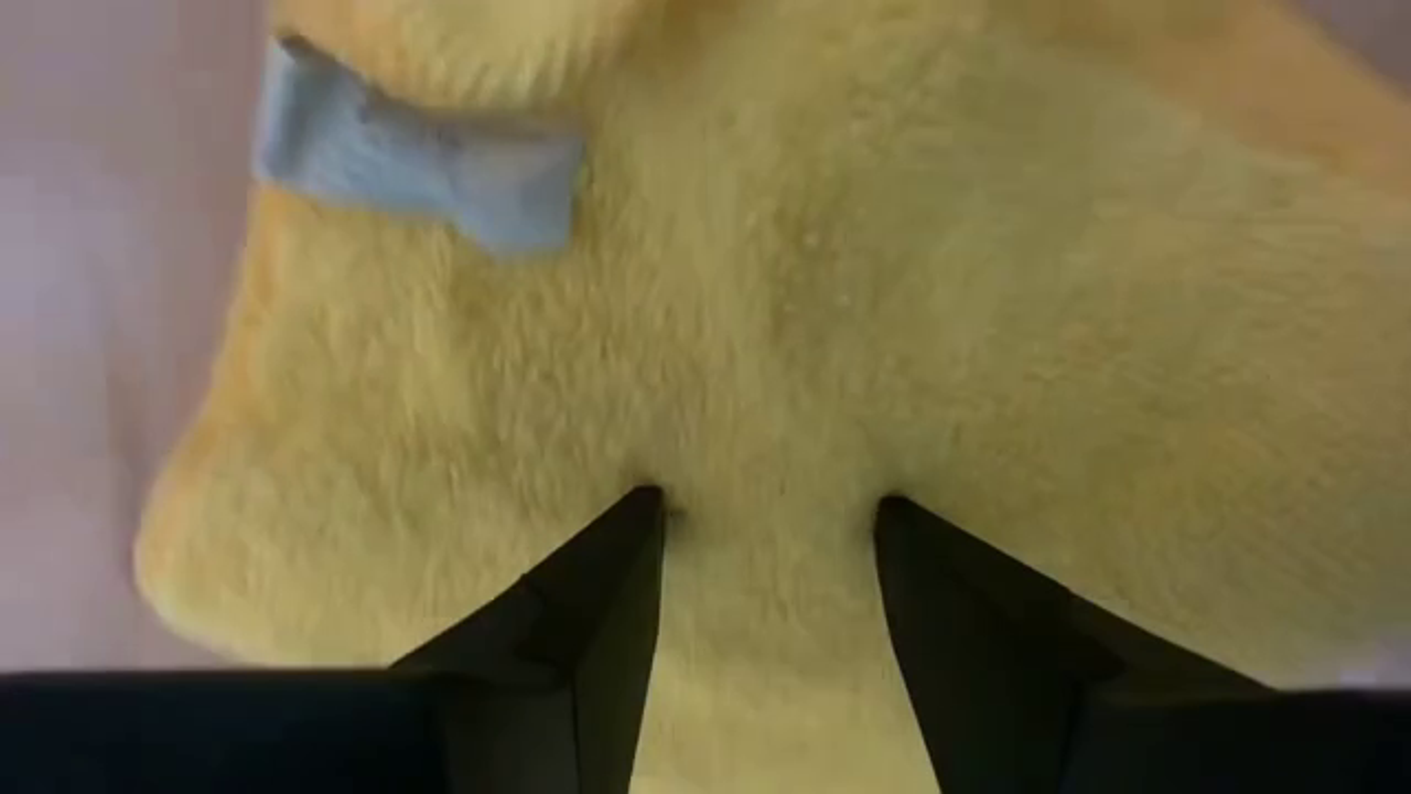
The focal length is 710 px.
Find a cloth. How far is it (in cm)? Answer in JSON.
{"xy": [356, 151], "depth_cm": 9.7}
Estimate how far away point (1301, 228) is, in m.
0.095
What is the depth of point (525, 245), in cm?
10.1
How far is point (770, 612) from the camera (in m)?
0.116
